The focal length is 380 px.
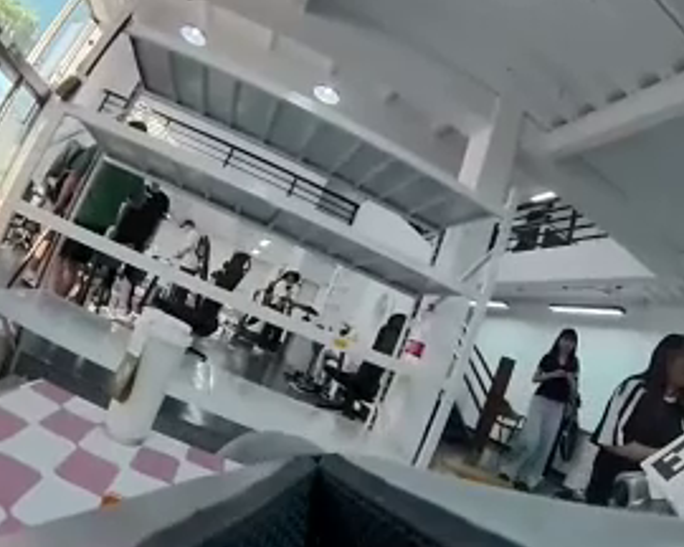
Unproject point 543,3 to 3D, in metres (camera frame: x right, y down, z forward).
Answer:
(1.069, -1.388, 1.639)

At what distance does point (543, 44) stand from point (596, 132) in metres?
0.662

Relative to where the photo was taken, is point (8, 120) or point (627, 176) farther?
point (8, 120)

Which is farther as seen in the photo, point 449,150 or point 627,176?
point 449,150

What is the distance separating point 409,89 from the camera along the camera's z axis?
2342 millimetres

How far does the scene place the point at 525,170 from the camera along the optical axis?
2674mm

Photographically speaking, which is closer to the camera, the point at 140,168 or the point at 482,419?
the point at 140,168

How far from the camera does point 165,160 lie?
1.513 meters

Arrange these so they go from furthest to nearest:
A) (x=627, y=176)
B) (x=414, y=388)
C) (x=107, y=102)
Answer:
(x=107, y=102)
(x=627, y=176)
(x=414, y=388)

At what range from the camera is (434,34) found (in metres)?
2.148

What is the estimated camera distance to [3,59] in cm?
390.8

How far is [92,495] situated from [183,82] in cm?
183.5

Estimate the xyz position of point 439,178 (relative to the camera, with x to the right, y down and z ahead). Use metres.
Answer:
(0.451, -0.435, 1.716)

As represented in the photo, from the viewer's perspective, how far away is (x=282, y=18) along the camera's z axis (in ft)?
6.895

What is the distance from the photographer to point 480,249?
90.32 inches

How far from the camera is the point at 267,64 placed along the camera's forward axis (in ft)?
23.007

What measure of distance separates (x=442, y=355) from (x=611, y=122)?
1.762m

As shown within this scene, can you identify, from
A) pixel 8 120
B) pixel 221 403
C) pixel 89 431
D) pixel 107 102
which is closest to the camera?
pixel 89 431

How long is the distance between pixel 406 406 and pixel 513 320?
196.07 inches

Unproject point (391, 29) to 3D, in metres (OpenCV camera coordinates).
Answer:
(0.341, -1.576, 2.224)

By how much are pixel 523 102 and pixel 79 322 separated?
9.785ft

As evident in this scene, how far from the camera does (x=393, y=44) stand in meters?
2.261

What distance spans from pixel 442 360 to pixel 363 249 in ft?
2.770
